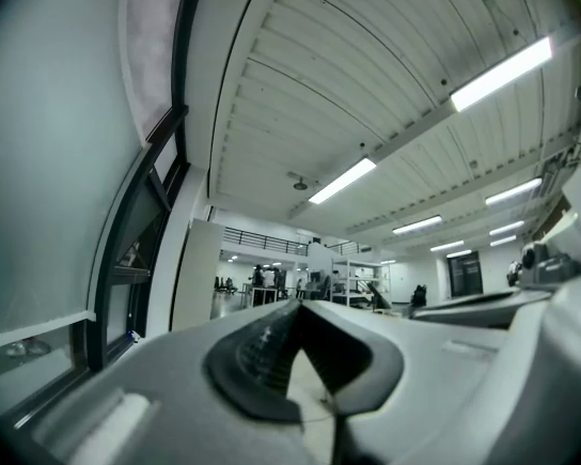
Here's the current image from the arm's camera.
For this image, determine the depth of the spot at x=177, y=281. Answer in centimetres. About 157.4 centimetres.
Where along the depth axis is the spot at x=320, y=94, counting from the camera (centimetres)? About 115.9 centimetres.
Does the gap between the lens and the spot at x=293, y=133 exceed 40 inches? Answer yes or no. Yes.
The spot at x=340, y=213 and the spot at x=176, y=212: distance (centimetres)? About 310.8 centimetres.
